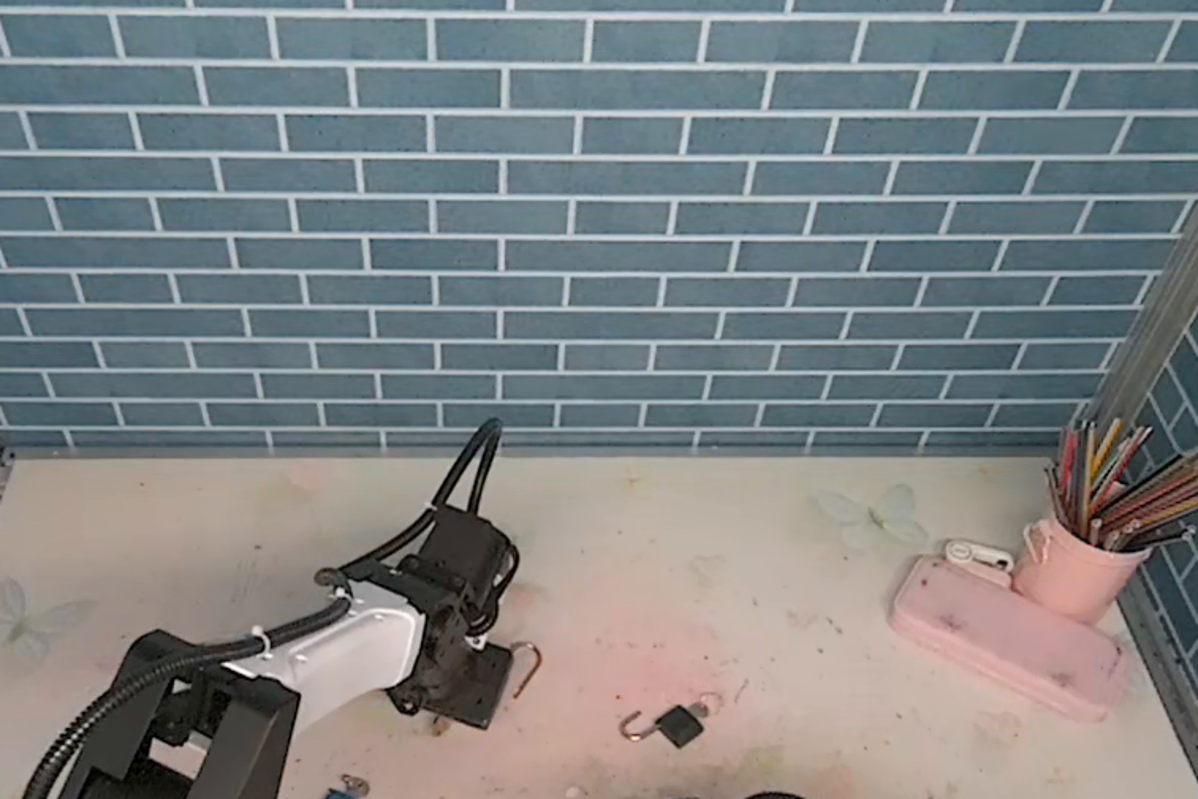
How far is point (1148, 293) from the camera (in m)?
1.13
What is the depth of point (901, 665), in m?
1.07
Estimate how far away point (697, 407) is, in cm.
123.2
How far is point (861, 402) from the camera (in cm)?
122.7
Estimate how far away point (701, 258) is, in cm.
108.9
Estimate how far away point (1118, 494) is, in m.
1.06
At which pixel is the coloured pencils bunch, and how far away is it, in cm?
(1105, 481), 106.0 cm
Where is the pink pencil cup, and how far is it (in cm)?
(1088, 584), 105.8 cm
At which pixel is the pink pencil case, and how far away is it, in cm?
(985, 624), 107.6 cm
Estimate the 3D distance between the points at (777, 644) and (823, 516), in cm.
18.3
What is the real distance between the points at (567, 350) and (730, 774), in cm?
44.9
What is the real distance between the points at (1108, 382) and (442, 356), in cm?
69.1
